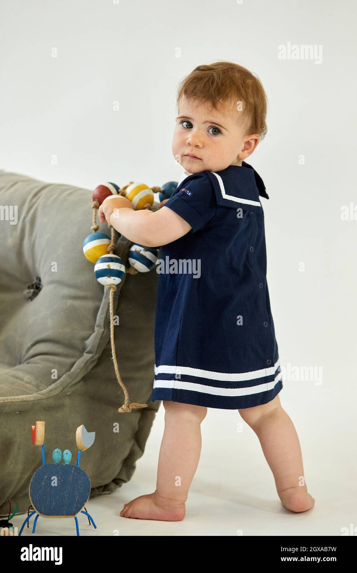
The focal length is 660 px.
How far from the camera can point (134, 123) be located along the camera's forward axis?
2.58 meters

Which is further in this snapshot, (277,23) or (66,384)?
(277,23)

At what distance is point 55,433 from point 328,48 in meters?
1.64

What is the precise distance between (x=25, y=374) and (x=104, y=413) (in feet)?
0.68

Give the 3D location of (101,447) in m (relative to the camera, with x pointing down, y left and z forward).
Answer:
(0.38, 0.18, 1.55)

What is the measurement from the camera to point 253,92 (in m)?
1.43

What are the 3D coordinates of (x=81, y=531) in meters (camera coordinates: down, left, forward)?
(0.49, 0.19, 1.32)

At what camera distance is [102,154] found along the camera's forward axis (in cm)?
264

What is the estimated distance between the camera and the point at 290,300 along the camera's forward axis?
242 centimetres

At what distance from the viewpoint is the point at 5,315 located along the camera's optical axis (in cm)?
175

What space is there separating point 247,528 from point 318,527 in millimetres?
147

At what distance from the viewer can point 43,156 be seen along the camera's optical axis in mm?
2766

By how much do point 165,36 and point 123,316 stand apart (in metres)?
1.40

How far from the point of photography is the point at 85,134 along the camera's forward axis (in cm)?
266

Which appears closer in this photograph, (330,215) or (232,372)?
(232,372)

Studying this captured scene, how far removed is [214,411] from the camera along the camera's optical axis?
2305 mm

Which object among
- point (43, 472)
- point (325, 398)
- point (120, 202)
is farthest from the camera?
point (325, 398)

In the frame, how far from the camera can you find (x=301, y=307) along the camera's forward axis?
7.90 ft

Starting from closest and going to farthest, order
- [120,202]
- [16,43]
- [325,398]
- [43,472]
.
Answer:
1. [43,472]
2. [120,202]
3. [325,398]
4. [16,43]

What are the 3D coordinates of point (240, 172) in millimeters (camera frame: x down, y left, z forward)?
(-250, -137, 1452)

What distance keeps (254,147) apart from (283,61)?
1.01 meters

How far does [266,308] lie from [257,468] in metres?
0.53
